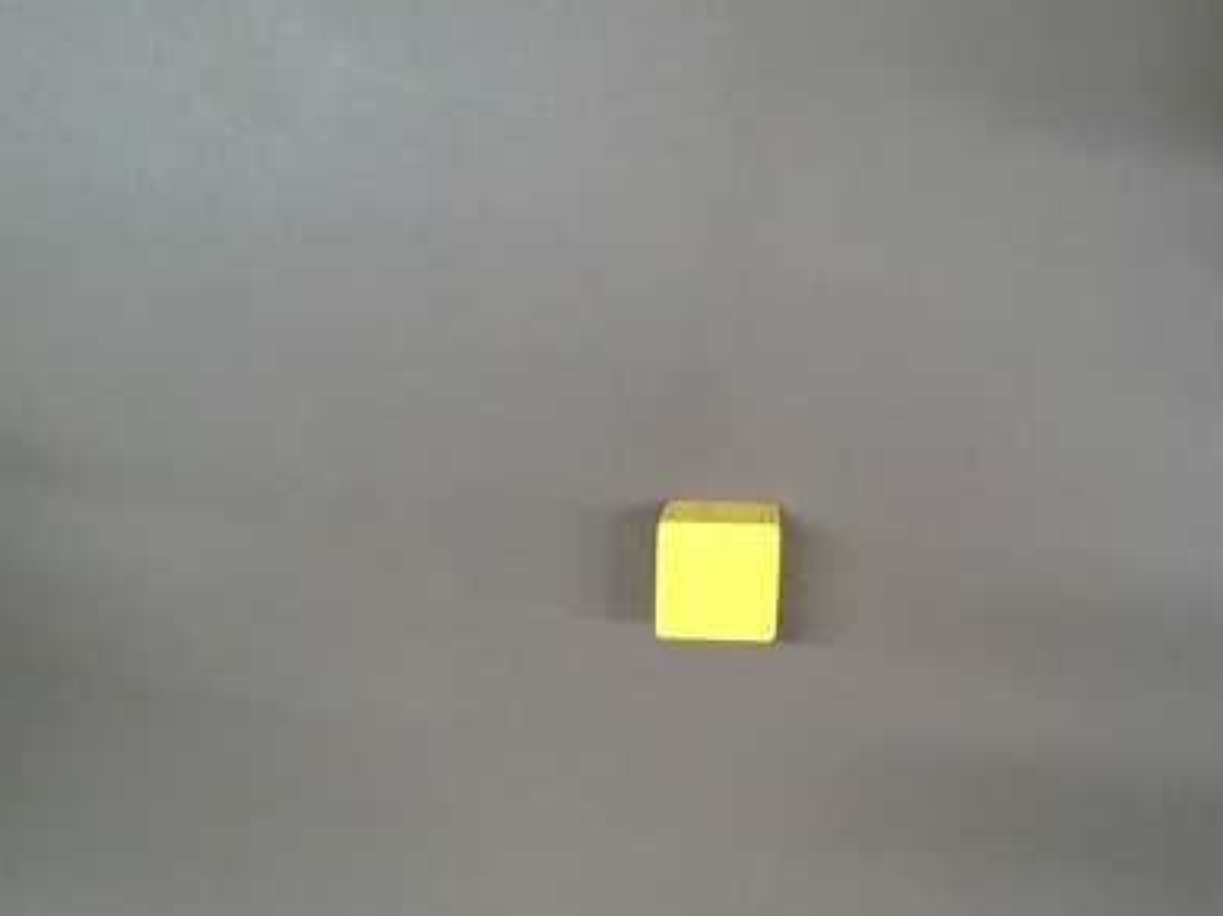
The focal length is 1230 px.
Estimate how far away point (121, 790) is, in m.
0.58
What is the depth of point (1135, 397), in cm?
51.6
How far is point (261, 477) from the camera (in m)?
0.55
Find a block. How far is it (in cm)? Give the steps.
Position in the image: (720, 572)
Edge pixels: (654, 573), (784, 573)
Apparent size = 784 - 654 = 130 px
Real size ≈ 5.2 cm
Depth = focal length × real size / apparent size = 1230 × 5.2 / 130 = 49.2 cm
